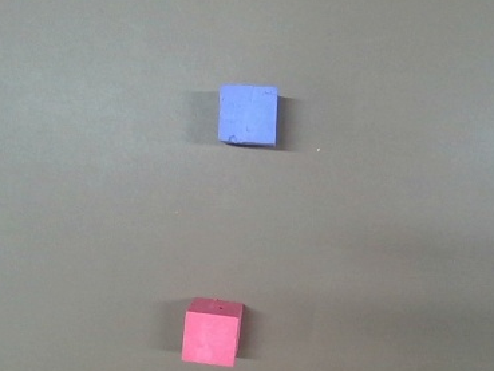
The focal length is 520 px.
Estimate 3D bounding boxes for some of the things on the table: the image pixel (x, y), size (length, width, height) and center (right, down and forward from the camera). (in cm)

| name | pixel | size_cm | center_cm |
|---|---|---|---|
| pink cube | [212, 326] | [6.7, 6.2, 5.5] | [-3.9, 16.7, 60.1] |

